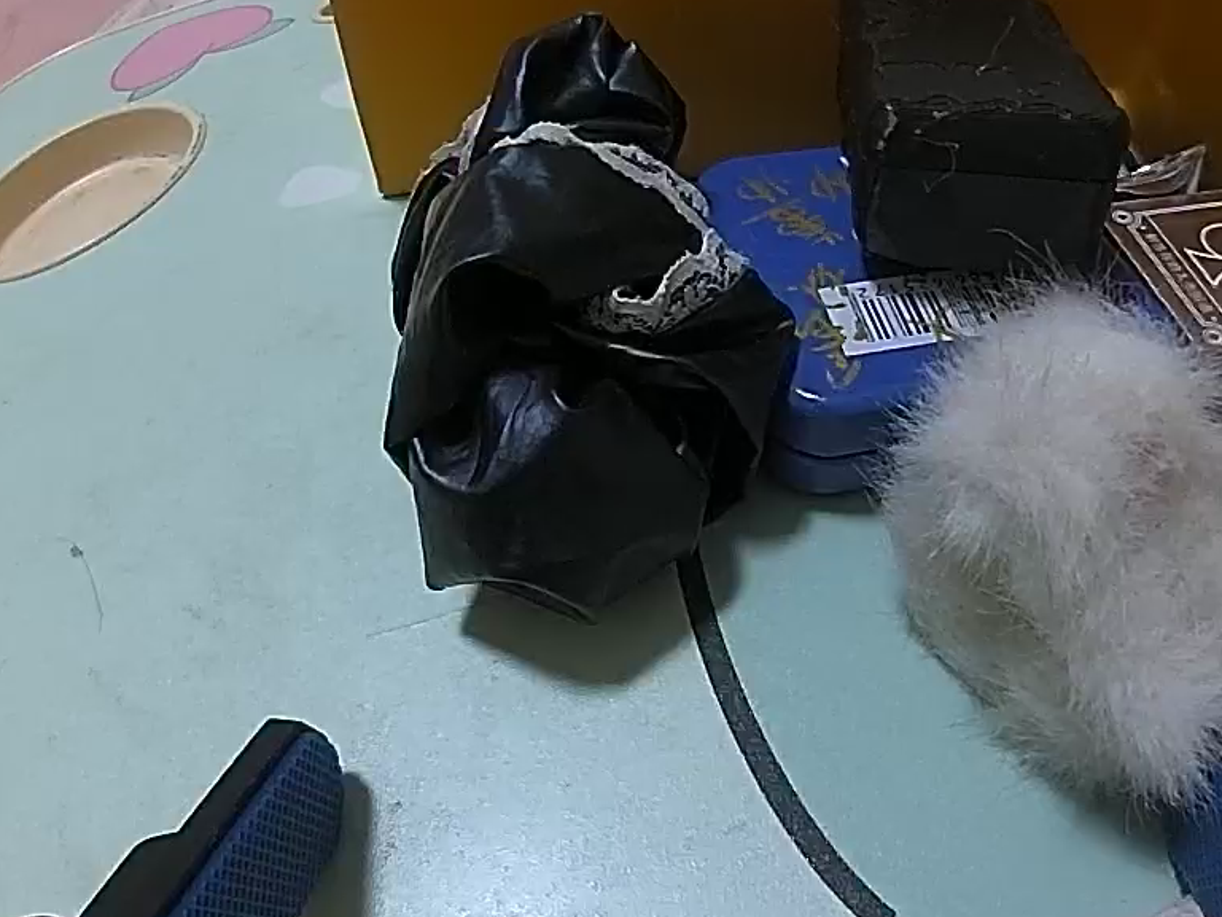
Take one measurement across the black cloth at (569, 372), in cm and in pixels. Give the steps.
Real size ≈ 5.8 cm
Endpoints: (460, 153), (665, 563)
Size in the image = √((665 - 460)² + (563 - 153)²) = 458 px
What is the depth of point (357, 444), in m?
0.149
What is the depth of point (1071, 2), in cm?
15.4
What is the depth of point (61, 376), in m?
0.160
